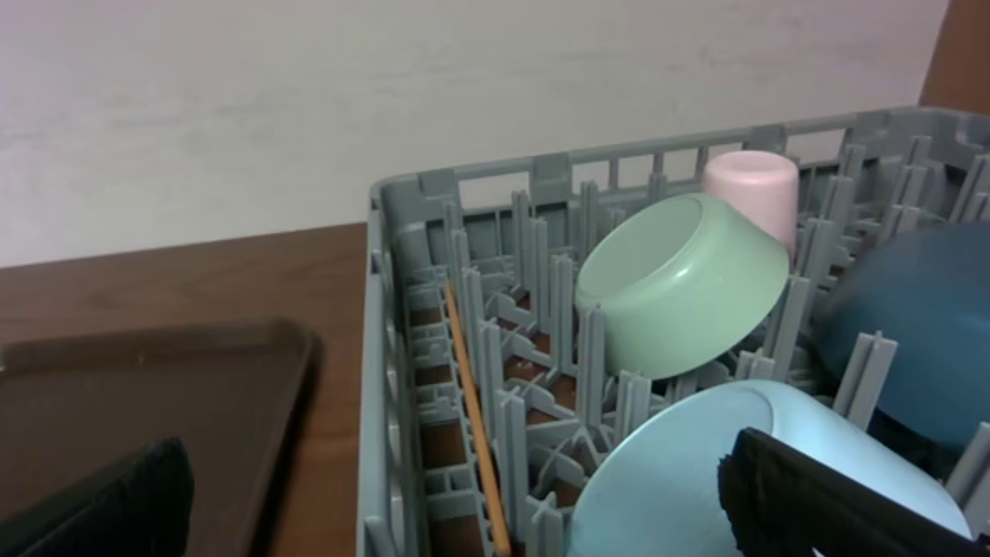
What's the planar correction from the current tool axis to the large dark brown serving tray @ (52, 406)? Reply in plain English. To line the gripper up with the large dark brown serving tray @ (52, 406) in its own frame, it should move 29.9 centimeters left and 18.3 centimeters down.
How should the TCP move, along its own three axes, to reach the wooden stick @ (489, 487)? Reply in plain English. Shift 2.0 centimeters right, 13.6 centimeters down and 13.3 centimeters forward.
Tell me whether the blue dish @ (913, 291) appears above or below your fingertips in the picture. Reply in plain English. In the picture, the blue dish @ (913, 291) is above the fingertips.
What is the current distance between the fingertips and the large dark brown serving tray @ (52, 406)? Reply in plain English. About 43.4 centimeters straight-line.
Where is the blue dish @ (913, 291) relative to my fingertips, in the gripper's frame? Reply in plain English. The TCP reaches the blue dish @ (913, 291) after a tool-frame translation of 21.1 centimeters right, 3.5 centimeters down and 15.2 centimeters forward.
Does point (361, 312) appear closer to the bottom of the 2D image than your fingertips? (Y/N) N.
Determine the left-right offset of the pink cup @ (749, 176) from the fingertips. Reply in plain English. That's 19.3 centimeters right.
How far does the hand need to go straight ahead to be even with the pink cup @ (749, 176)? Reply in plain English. That'd be 27.6 centimeters.
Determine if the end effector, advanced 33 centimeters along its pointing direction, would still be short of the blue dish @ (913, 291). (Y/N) N
